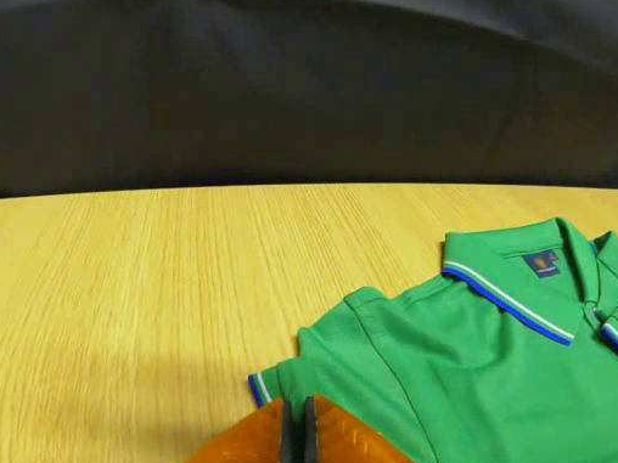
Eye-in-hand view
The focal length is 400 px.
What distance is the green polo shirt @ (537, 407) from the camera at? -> About 15.3 cm.
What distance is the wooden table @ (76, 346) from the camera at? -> About 15.1 cm.
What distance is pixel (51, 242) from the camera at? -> About 21.5 cm.
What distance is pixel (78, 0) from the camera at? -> About 18.9 cm.
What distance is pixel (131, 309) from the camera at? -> About 17.8 cm.
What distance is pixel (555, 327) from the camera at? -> About 19.5 cm.
